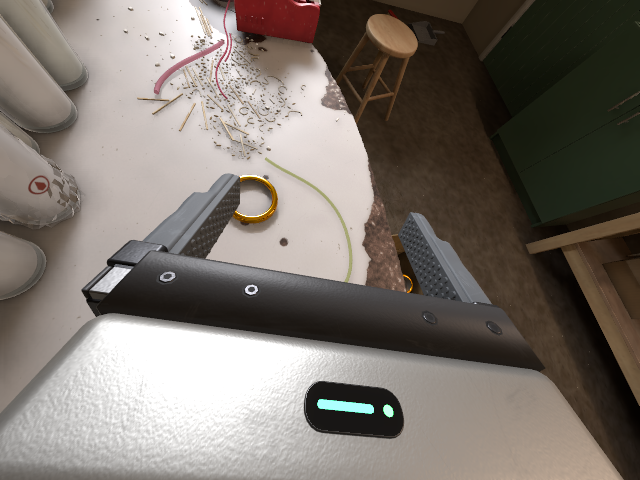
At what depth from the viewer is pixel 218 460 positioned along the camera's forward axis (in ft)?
0.11

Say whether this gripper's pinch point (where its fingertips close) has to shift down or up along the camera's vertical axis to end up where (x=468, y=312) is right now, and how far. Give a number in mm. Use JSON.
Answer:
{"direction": "down", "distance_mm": 44}

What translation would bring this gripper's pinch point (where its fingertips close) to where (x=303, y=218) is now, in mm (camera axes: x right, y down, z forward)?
(-32, -16, 246)

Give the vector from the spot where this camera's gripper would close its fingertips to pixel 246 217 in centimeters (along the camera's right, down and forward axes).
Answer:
(-12.0, -1.4, 20.9)

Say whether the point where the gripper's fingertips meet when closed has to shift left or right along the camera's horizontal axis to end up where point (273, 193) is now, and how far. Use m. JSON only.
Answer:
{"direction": "left", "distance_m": 0.083}

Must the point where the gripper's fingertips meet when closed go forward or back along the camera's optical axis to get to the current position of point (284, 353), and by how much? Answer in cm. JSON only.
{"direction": "back", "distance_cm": 10.3}

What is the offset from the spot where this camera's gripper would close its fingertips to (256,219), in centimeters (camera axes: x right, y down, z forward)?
(-10.5, -1.1, 21.3)

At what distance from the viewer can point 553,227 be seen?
171.0cm

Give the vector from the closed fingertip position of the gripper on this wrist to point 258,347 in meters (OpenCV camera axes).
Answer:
(-0.017, 0.044, -0.104)

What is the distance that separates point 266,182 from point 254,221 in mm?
75

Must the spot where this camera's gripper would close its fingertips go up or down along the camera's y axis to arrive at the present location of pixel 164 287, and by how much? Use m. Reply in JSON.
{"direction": "down", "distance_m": 0.033}

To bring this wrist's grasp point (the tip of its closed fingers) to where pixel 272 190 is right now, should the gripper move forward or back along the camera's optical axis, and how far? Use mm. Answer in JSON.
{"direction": "forward", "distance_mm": 237}

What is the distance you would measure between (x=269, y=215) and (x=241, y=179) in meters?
0.08

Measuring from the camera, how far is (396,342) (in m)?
0.06

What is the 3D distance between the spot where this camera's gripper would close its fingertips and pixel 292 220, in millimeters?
245

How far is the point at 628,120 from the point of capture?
118.1cm

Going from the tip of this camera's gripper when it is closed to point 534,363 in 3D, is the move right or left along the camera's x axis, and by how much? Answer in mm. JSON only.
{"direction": "right", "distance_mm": 54}

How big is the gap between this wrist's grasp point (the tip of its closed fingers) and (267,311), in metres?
0.10

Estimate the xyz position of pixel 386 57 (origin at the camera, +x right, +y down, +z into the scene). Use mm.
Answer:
(342, -938, 1168)
